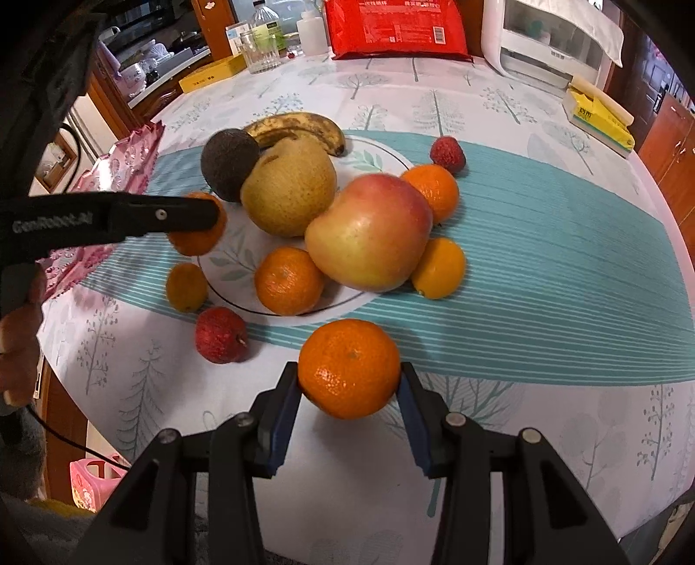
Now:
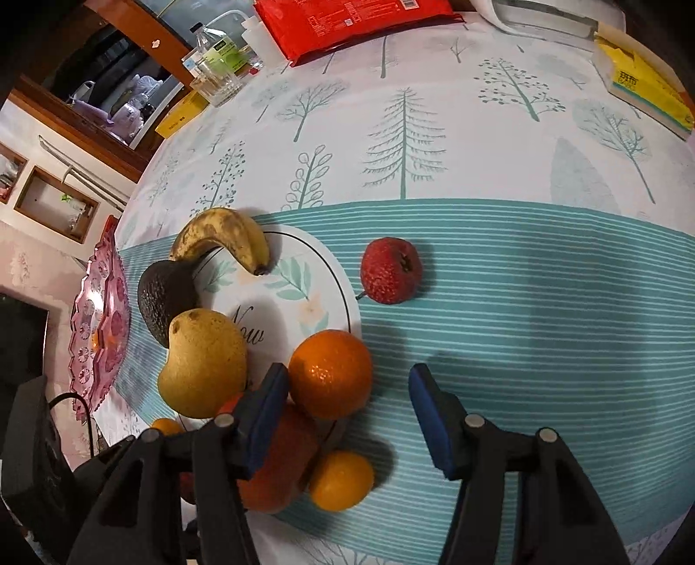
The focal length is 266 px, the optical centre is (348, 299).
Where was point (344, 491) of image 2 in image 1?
[453, 256]
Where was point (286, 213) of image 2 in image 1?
[354, 130]
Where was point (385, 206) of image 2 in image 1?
[431, 138]
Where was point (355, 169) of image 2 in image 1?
[406, 119]
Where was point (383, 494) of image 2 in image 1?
[464, 296]
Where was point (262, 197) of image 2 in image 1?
hidden
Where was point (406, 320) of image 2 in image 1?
hidden
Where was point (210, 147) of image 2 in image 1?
[256, 94]
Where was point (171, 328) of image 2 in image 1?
[287, 140]
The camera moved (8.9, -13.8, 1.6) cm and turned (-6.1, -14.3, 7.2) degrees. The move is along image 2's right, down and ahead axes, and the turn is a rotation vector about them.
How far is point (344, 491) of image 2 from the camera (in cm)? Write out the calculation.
Same point in image 1: (453, 256)
Lens distortion: too large to triangulate
Estimated depth ~ 10.2 cm
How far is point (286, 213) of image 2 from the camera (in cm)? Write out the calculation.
Same point in image 1: (354, 130)
Lens distortion: too large to triangulate
Estimated depth ~ 20.1 cm
